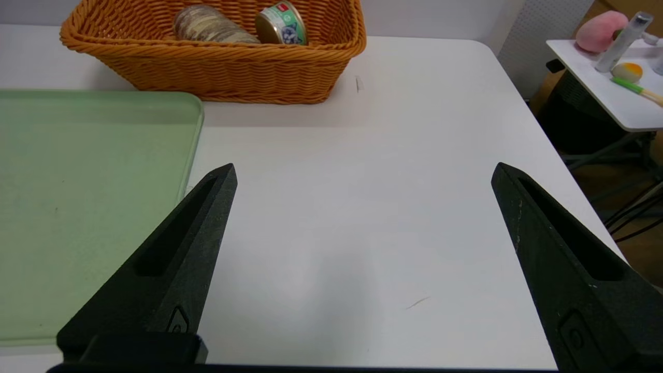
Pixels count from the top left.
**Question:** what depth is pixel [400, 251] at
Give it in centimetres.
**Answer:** Its depth is about 29.4cm.

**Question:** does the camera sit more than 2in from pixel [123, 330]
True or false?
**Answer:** True

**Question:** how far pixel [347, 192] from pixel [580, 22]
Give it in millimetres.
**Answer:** Approximately 1591mm.

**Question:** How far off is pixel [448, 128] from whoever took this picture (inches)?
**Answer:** Looks like 15.9in.

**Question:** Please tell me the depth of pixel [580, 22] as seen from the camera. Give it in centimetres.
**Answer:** Depth: 136.5cm.

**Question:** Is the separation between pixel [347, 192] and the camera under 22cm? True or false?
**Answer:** False

